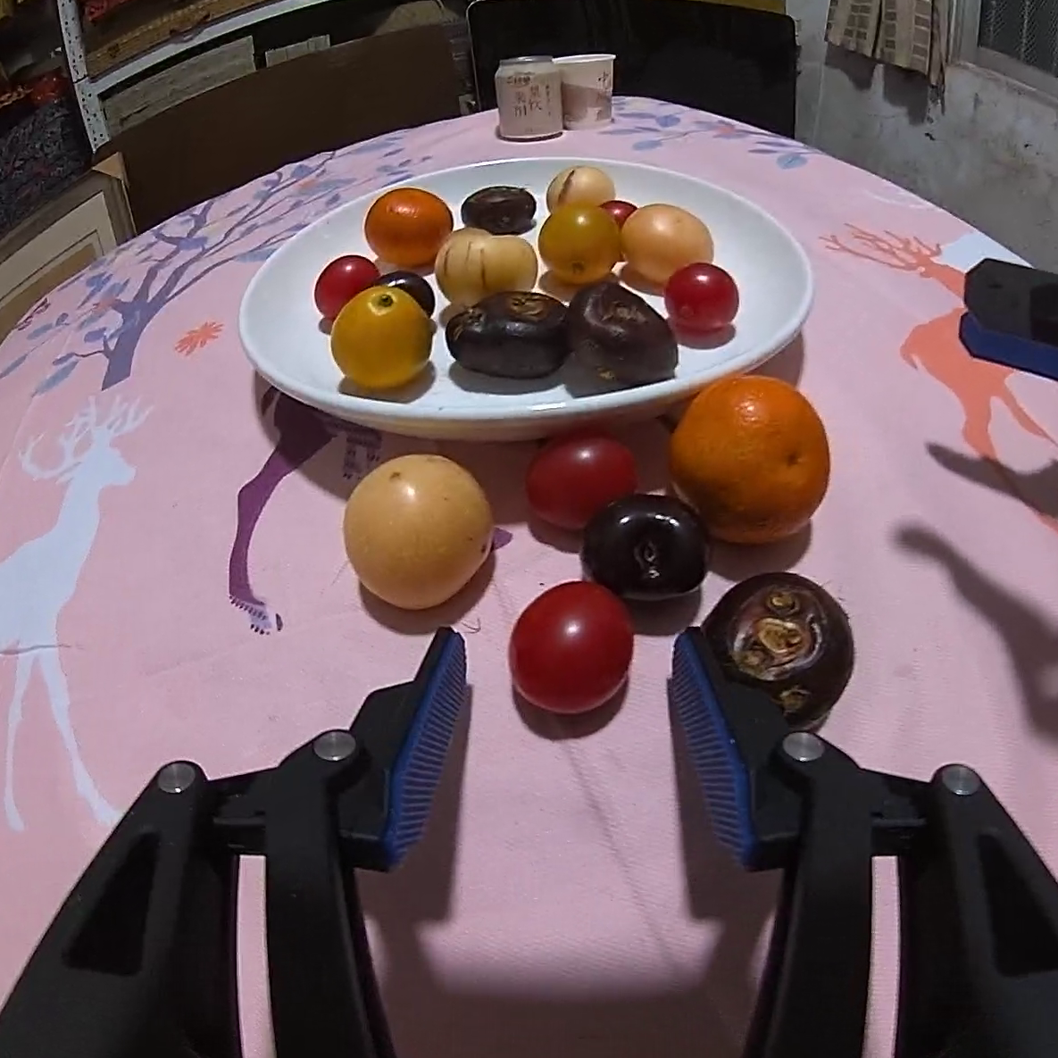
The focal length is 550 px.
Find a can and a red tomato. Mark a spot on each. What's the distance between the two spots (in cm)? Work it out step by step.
Can: pixel (528, 81), depth ≈ 41.4 cm
Red tomato: pixel (572, 645), depth ≈ 11.5 cm
Gap across the image ≈ 44.4 cm
Depth gap = 41.4 - 11.5 = 29.9 cm
Total distance = sqrt(gap across the image^2 + depth gap^2) = sqrt(44.4^2 + 29.9^2) = 53.5 cm
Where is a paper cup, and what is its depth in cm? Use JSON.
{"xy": [587, 78], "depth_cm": 43.8}
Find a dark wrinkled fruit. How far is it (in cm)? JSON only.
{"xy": [780, 637], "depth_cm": 11.7}
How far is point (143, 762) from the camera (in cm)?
11.3
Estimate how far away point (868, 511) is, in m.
0.164
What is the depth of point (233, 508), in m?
0.176
